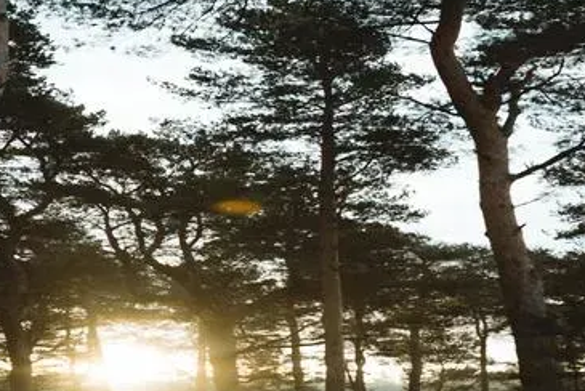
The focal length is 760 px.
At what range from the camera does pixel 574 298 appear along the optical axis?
46.9ft

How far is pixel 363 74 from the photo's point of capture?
62.8 feet

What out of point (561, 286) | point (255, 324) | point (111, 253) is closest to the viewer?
point (561, 286)

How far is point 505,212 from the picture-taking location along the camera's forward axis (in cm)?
1443

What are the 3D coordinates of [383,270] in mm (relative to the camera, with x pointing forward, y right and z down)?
(27813, 3189, 2713)

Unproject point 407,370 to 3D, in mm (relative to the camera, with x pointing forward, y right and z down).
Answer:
(36282, 5367, 8310)

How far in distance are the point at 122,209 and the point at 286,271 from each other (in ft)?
22.8

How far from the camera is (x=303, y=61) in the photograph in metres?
20.6

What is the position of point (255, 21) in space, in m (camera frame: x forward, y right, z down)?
(16.72, -0.84, -3.64)

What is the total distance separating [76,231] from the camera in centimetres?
2478

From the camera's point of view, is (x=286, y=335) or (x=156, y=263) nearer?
(x=156, y=263)

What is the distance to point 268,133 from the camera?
2124cm

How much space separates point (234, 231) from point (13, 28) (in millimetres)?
10079

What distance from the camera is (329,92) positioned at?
21.0 metres

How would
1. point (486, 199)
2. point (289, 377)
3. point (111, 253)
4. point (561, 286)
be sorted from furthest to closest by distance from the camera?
point (289, 377) → point (111, 253) → point (561, 286) → point (486, 199)

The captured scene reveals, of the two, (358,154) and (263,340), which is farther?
(263,340)

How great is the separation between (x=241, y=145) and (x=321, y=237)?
11.2 ft

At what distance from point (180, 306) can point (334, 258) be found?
8.80 metres

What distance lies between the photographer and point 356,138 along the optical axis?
21.1 metres

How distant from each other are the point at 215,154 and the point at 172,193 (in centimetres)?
169

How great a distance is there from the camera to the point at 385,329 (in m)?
31.2

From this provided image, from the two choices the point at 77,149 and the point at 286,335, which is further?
the point at 286,335

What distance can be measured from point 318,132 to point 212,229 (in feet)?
17.3
